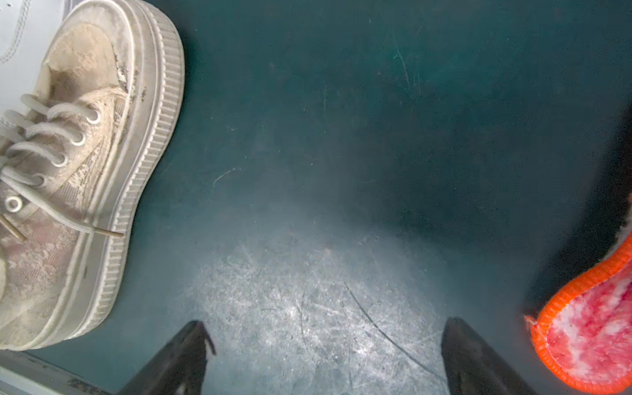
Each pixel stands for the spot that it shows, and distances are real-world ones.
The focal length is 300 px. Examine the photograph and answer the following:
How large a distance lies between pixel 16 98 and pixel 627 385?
44.4 centimetres

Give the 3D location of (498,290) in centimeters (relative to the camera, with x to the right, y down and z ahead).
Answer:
(11.7, 5.4, 19.7)

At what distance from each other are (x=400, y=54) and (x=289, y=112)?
89 millimetres

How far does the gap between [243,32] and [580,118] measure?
24.2 centimetres

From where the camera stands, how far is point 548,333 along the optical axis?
0.182m

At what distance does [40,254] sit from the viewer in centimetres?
19.0

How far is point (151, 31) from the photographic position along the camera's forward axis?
20.4cm

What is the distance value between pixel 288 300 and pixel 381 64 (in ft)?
0.570

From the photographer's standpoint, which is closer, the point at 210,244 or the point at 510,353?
the point at 510,353

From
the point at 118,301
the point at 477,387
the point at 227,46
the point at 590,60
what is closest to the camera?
the point at 477,387

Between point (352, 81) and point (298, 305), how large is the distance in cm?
15.8

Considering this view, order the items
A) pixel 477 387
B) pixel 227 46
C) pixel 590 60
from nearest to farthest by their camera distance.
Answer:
1. pixel 477 387
2. pixel 590 60
3. pixel 227 46

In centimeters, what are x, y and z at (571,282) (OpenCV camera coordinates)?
(14.8, 4.5, 17.8)

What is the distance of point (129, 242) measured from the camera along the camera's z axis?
0.251m

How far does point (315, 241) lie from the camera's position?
220 millimetres

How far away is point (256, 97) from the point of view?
0.228 m

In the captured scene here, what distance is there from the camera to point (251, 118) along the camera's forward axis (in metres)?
0.229

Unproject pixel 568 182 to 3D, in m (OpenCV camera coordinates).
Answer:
(0.158, -0.010, 0.188)

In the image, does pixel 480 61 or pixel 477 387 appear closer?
pixel 477 387

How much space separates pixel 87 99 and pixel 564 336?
0.328m

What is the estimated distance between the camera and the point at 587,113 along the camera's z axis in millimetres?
185

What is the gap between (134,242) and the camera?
0.820 feet
